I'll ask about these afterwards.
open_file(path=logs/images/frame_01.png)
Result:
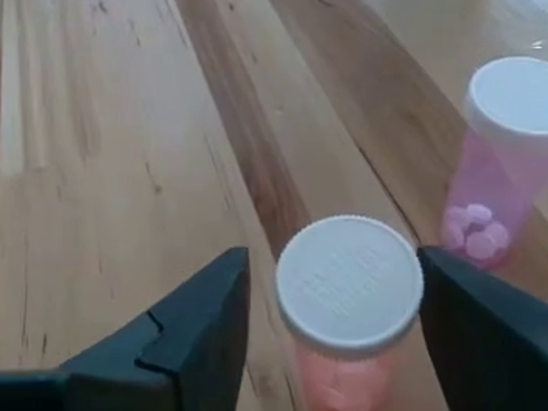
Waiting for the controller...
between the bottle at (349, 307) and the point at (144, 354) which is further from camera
the bottle at (349, 307)
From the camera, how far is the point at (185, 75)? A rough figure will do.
22 cm
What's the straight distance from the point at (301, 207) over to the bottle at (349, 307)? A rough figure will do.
9 cm
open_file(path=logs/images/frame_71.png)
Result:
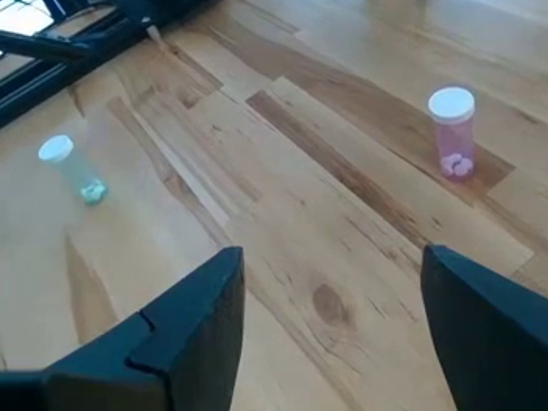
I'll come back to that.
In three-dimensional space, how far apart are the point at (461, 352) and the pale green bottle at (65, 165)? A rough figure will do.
38 cm
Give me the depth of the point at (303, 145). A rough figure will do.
40 cm
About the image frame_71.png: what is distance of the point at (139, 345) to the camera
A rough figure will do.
7 cm
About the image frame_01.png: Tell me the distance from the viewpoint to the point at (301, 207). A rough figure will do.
17 cm
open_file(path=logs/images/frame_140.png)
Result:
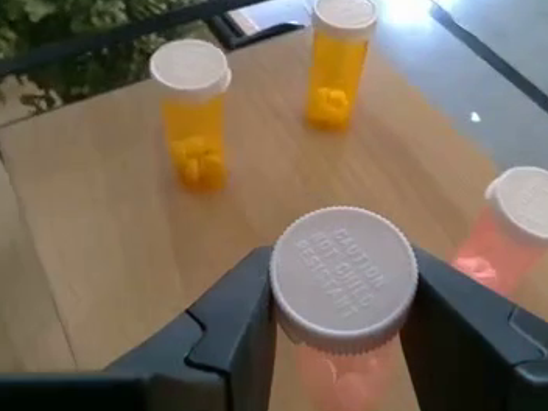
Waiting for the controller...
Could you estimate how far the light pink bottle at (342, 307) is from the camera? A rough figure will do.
8 cm
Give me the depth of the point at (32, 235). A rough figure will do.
20 cm
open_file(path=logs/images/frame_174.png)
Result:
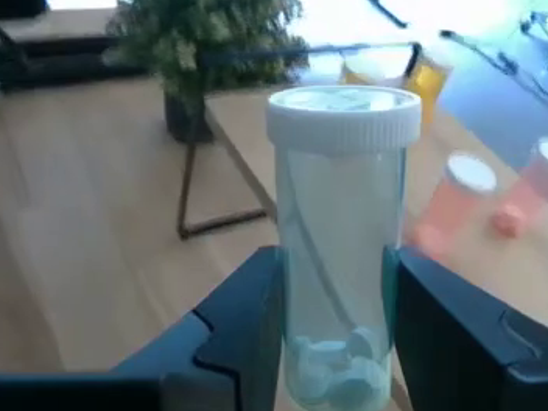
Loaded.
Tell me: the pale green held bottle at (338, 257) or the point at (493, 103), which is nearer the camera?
the pale green held bottle at (338, 257)
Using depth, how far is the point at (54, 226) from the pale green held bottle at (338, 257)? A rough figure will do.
39 cm
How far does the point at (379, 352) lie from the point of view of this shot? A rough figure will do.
10 cm
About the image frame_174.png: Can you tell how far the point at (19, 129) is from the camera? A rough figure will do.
50 cm
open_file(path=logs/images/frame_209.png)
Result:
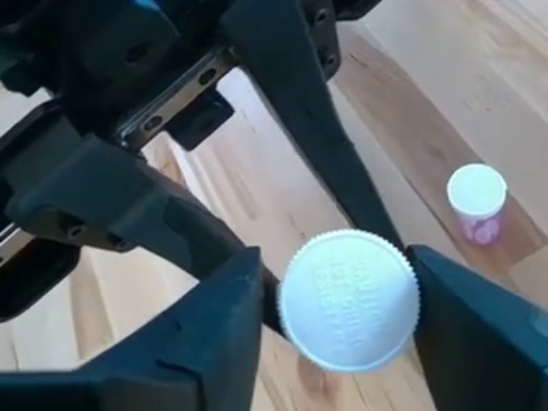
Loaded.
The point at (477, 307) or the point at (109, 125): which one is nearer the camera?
the point at (477, 307)
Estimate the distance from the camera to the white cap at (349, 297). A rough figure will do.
10 cm
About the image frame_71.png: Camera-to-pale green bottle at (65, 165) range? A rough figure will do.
41 cm
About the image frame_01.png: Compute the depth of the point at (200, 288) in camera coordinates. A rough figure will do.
8 cm
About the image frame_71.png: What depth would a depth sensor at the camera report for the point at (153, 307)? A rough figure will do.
8 cm
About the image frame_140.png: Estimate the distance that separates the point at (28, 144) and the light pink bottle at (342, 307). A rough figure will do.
19 cm
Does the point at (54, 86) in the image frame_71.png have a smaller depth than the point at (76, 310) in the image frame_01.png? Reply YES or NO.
NO
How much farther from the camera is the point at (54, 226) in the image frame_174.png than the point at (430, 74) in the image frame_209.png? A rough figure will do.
10 cm
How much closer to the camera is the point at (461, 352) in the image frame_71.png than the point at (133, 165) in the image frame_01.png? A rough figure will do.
11 cm
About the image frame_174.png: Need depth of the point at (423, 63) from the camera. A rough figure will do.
34 cm
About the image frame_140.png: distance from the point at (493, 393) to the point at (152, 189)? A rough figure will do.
18 cm
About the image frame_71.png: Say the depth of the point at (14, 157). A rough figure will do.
53 cm
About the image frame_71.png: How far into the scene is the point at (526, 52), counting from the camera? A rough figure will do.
39 cm
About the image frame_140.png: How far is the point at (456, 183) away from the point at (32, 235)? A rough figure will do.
18 cm
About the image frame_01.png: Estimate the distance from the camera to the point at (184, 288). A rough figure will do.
8 cm
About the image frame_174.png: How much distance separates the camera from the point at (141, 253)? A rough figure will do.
43 cm
